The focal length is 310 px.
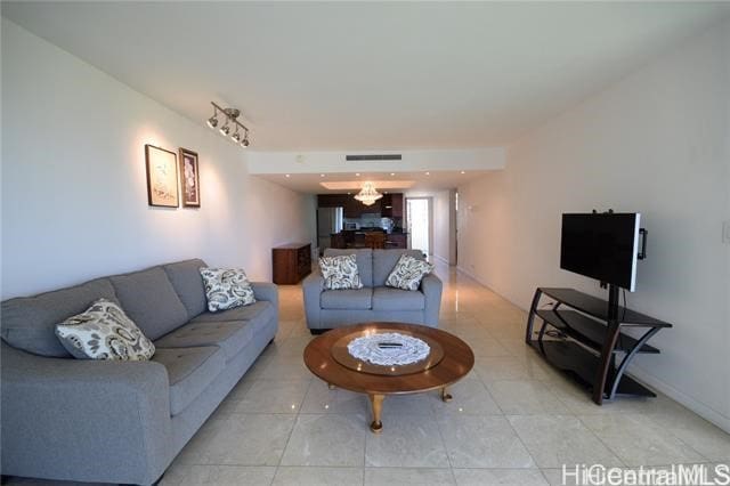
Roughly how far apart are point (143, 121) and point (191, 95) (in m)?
0.50

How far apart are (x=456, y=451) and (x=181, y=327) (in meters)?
2.22

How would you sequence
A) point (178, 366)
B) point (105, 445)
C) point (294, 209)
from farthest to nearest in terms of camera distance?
point (294, 209) → point (178, 366) → point (105, 445)

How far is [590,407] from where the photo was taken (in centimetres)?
219

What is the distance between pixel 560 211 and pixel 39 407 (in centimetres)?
441

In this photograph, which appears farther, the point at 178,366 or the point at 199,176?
the point at 199,176

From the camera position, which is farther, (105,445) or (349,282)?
(349,282)

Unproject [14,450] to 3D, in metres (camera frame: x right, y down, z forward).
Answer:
(-1.66, 0.98, 1.47)

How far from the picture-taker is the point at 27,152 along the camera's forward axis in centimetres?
193

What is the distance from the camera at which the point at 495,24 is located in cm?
187

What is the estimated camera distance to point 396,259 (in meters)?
4.04

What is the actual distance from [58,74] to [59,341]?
70.6 inches

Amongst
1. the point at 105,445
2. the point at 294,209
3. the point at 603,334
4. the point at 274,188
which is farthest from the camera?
the point at 294,209

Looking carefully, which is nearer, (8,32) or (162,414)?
(162,414)

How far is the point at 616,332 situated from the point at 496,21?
2.15m

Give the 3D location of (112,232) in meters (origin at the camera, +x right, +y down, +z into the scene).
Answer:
(-2.06, -0.09, 2.54)

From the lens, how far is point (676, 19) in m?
1.88

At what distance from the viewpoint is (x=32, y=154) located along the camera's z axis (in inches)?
76.9

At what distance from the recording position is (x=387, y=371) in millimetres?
1929

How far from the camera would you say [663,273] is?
91.4 inches

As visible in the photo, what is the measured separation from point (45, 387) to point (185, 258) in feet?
7.15

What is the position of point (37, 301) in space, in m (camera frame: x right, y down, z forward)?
(-1.81, 0.32, 1.72)

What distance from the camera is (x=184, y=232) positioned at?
3449 mm
